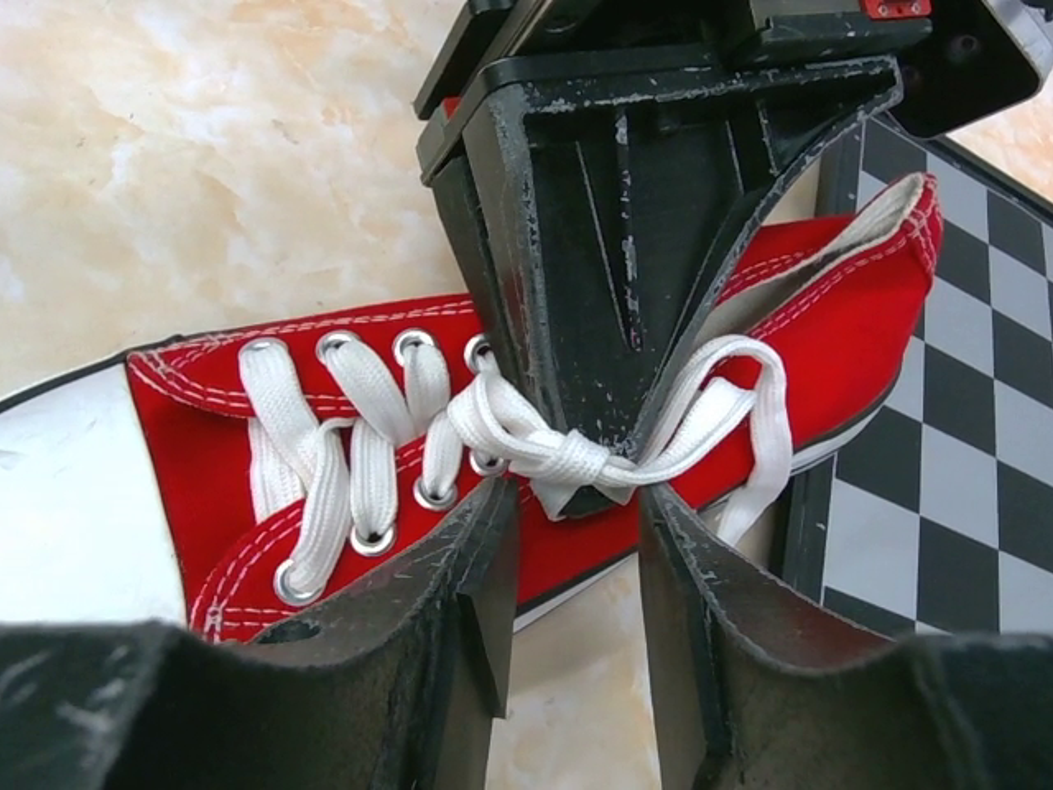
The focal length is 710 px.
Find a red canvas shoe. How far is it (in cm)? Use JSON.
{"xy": [163, 486], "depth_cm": 13.5}
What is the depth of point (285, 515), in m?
0.142
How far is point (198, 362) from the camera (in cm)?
14.4
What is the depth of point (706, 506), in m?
0.182
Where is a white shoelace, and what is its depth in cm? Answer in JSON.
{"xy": [487, 423], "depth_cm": 14.1}
